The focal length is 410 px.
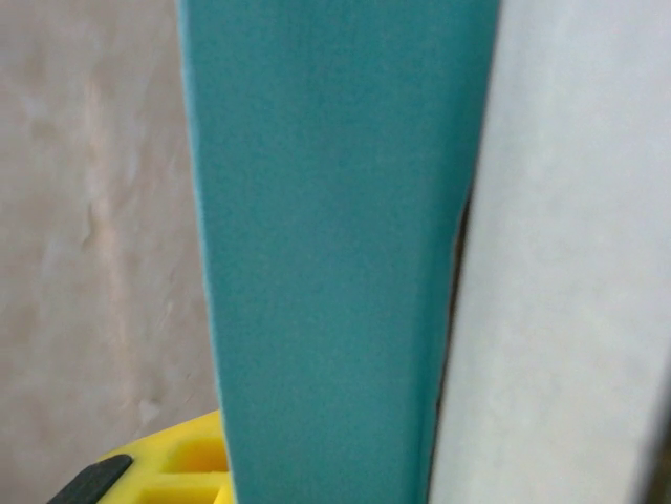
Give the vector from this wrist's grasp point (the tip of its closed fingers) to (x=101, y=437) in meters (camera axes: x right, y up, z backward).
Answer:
(-0.138, -0.070, -0.145)

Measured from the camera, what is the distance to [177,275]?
9.49 inches

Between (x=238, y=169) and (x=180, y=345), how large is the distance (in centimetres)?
21.8

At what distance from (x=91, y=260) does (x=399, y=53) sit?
0.242m

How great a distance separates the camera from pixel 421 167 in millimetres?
50

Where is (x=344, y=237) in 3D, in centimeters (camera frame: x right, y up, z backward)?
(0.1, 0.2, -5.1)

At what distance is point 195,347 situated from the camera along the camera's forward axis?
243 mm

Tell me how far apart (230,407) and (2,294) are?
249 mm

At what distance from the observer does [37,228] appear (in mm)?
233

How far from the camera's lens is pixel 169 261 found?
24.0 cm

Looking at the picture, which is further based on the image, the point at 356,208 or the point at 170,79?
the point at 170,79

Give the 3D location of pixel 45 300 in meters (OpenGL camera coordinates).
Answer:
(-0.166, -0.025, -0.234)

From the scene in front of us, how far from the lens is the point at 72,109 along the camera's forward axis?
0.766 feet

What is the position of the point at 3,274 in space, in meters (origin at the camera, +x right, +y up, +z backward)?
(-0.189, -0.010, -0.232)

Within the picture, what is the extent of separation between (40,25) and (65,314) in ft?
0.538

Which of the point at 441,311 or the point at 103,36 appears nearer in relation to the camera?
the point at 441,311

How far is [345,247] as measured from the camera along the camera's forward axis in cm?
5.2

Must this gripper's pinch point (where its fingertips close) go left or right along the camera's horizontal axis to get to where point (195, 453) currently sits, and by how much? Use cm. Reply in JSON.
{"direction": "left", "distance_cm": 2.4}

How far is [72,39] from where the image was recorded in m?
0.233

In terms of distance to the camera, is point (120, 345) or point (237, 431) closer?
point (237, 431)

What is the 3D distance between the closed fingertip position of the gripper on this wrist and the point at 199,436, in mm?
33

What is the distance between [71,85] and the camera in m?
0.233

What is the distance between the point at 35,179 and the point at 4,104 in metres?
0.044

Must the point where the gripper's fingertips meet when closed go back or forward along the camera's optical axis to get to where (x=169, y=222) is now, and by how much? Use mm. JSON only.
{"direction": "forward", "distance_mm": 147}
